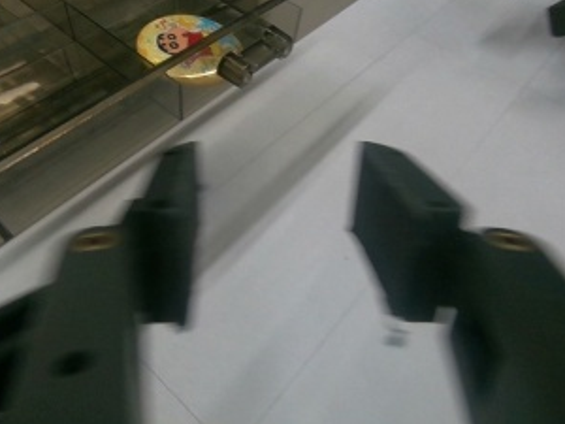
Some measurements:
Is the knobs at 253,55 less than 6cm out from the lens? no
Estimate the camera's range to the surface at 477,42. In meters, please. 0.332
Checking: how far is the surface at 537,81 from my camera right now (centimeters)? 30.9
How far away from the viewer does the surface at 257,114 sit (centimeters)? 25.6
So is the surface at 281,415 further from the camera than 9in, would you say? no
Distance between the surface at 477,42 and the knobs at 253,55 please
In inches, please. 9.8
